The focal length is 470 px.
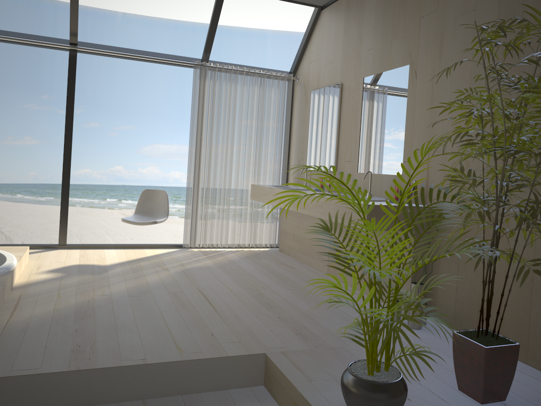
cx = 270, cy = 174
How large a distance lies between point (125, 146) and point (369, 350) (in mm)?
14037

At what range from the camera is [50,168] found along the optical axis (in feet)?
46.1

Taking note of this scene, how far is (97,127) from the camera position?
1454 cm

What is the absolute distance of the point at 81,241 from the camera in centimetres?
1450

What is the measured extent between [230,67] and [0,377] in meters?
3.98

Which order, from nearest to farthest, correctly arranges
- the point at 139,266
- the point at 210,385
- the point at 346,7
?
the point at 210,385 → the point at 139,266 → the point at 346,7

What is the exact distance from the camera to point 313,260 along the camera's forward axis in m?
4.68

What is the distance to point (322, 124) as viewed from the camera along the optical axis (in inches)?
193

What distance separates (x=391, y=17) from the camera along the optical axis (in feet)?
12.8

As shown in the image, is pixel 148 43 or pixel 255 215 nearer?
pixel 255 215

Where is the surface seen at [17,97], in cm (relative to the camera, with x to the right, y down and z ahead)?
(-731, -224, 1353)

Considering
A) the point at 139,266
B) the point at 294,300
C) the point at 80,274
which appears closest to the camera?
the point at 294,300

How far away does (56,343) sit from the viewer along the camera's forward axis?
2.43 meters

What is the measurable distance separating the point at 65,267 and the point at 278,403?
8.45ft

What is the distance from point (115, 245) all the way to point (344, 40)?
3200 mm

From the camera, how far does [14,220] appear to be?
1363cm

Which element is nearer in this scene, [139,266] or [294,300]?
[294,300]

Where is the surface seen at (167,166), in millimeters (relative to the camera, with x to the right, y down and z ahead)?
(-3339, -281, 15197)

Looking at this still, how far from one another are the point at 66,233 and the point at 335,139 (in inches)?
116

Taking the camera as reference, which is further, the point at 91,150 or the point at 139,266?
the point at 91,150

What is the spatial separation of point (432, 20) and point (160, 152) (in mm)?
12648

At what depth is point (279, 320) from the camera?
3021 mm

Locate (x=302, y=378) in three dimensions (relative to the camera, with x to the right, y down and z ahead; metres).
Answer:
(0.15, 0.96, 2.20)
